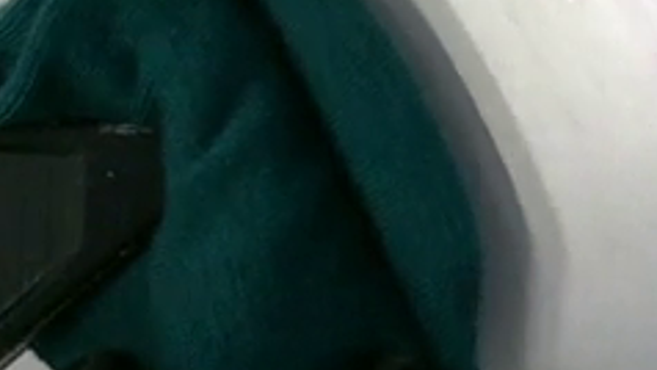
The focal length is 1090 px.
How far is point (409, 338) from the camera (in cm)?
13.9
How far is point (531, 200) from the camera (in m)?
0.13
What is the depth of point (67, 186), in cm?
13.9
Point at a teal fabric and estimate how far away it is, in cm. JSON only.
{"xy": [310, 252], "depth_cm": 13.3}
